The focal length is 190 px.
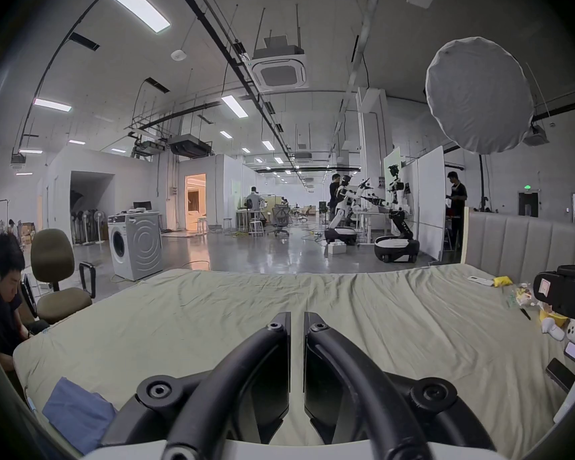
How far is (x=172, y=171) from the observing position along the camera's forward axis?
6.669 metres

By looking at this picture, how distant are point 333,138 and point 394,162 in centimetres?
435.8

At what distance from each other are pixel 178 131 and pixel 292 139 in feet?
16.251

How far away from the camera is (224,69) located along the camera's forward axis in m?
3.822

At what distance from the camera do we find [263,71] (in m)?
2.562

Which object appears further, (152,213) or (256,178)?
(256,178)

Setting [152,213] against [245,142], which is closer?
[152,213]

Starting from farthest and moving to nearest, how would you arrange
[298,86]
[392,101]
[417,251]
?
[392,101] → [298,86] → [417,251]

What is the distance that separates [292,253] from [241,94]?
4.425 m

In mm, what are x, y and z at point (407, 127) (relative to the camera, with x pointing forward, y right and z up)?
(5924, 4744, 4160)

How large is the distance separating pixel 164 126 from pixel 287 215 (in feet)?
19.943

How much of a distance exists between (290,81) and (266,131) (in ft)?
14.631

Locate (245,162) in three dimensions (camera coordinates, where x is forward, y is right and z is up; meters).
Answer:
(8.093, -1.891, 3.021)

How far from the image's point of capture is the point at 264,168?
7.945 meters

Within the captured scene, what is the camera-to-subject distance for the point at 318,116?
6.633 m

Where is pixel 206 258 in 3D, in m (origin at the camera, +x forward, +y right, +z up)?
(3.480, -1.569, -0.541)

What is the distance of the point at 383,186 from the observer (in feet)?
18.003

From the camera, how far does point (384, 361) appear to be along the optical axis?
0.345 m

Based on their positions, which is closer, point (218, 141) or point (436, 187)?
point (436, 187)

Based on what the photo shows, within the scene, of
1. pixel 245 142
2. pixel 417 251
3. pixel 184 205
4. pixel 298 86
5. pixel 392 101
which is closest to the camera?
pixel 417 251

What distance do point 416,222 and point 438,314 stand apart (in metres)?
3.304

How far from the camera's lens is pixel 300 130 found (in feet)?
24.945

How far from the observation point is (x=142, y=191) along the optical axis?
599.1 cm
